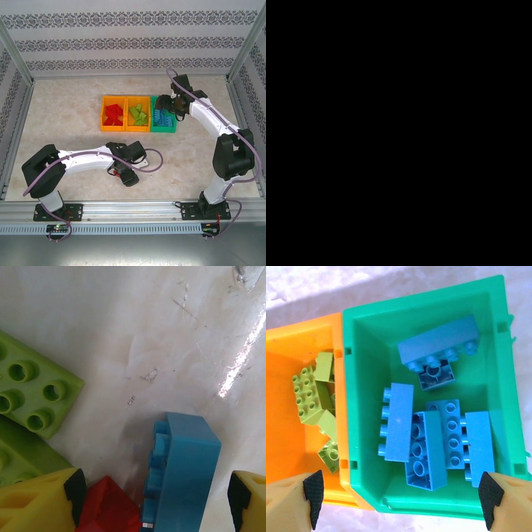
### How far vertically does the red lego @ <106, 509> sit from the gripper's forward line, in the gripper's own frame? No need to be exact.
17 mm down

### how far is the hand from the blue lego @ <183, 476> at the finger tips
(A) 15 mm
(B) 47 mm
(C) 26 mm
A

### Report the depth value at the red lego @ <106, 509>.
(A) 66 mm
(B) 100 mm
B

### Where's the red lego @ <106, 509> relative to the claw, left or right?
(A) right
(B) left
B

